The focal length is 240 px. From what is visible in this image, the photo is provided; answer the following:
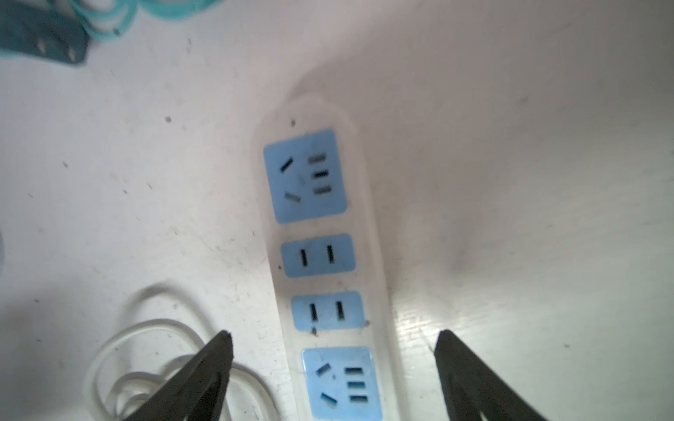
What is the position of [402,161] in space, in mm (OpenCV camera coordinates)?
(34, -22, 121)

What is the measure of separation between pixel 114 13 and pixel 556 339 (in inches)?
12.12

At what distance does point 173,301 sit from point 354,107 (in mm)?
170

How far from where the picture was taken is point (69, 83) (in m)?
0.168

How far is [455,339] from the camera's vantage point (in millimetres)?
87

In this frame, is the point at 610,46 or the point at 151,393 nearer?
the point at 610,46

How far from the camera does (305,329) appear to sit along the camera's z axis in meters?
0.114

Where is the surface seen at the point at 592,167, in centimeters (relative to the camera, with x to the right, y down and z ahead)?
(11.2, -1.6, 10.3)

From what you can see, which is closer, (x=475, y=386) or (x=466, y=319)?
(x=475, y=386)

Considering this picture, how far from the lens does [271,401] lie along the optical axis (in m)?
0.152

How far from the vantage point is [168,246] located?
16.1 cm

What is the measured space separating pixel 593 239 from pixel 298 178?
0.134 m

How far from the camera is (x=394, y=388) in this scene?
0.111 m

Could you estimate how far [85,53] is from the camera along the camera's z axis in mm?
162

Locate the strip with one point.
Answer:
(368,225)

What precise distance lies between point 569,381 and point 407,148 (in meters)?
0.130

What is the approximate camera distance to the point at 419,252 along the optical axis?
4.87 inches

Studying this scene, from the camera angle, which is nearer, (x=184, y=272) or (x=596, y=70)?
(x=596, y=70)
